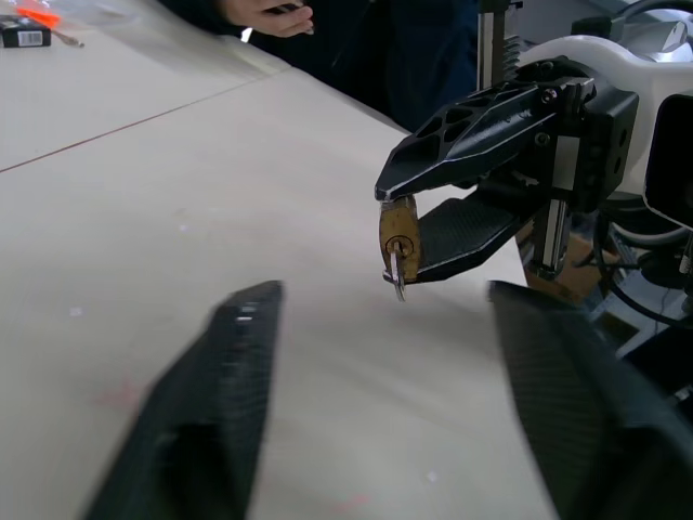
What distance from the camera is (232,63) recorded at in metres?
0.579

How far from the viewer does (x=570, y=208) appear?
158mm

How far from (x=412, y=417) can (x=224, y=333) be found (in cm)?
18.0

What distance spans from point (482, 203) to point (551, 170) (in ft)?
0.090

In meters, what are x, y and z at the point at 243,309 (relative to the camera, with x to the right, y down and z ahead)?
(-0.020, 0.009, 0.082)

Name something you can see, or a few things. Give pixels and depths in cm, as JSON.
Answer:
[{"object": "padlock", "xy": [397, 239], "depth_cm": 11.7}]

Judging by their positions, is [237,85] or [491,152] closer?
[491,152]

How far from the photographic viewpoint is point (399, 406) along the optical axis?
9.09 inches

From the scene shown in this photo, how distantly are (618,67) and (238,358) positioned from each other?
170 mm

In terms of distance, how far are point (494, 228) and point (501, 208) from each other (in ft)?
0.063

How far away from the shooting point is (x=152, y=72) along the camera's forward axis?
43.8 cm

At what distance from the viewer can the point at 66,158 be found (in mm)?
272

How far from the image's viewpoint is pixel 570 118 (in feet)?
0.460

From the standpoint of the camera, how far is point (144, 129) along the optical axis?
0.344m

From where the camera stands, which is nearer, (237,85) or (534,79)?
(534,79)

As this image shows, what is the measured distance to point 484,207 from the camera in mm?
165

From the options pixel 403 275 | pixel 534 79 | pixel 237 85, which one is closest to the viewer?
pixel 403 275

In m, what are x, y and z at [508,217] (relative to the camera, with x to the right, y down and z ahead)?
(0.060, -0.017, 0.158)
